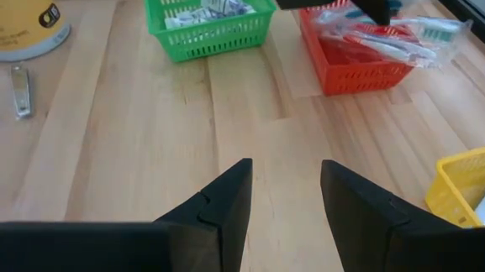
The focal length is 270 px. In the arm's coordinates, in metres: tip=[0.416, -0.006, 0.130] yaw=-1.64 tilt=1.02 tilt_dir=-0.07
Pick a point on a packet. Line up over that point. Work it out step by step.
Packet: at (403, 37)
Where the gripper would land: (281, 252)
Offset right in the image ≈ 0.138 m
Offset up in the image ≈ 0.203 m
Image right, in the arm's axes = (cos(yaw), sin(yaw)) = (cos(-1.64), sin(-1.64)) = (-0.069, -0.998)
Image up, in the arm's axes = (-sin(yaw), cos(yaw)) = (0.998, -0.069)
Move = offset right * image right + offset up * image up = 0.138 * (-0.069, -0.998) + 0.203 * (0.998, -0.069) = (0.193, -0.152) m
Target = tip + move = (0.416, -0.006) + (0.193, -0.152) = (0.609, -0.158) m
Length of the move = sqrt(0.193^2 + (-0.152)^2) = 0.246 m
Already lined up (within 0.02 m)? 0.246 >= 0.02, so no
